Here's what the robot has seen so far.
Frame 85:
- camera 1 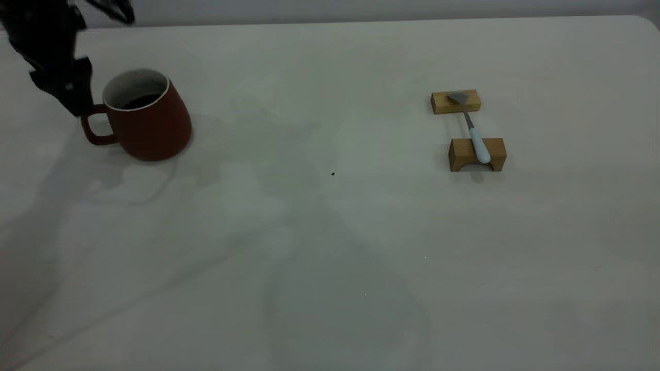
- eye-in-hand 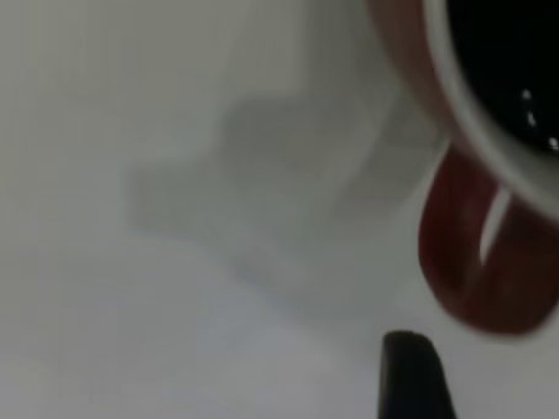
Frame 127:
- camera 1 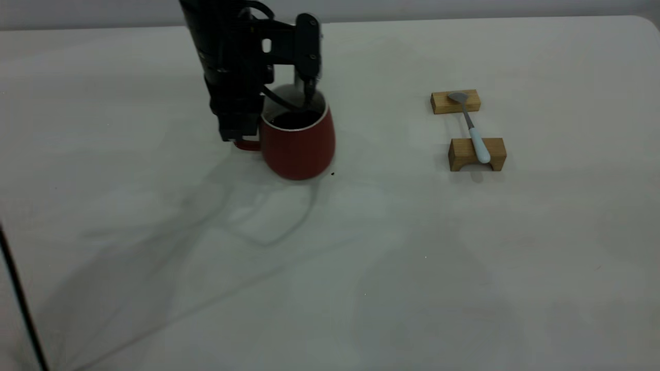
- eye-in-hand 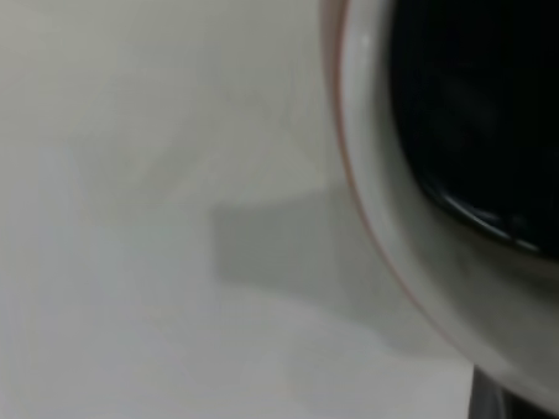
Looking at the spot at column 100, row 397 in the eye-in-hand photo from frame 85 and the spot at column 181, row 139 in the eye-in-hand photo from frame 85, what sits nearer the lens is the spot at column 181, row 139 in the eye-in-hand photo from frame 85.
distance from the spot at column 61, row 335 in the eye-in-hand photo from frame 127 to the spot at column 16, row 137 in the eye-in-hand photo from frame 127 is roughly 6 cm
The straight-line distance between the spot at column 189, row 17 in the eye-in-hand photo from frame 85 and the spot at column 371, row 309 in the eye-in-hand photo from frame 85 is 10 cm.
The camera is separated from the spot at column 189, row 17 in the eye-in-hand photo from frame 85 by 20 cm.
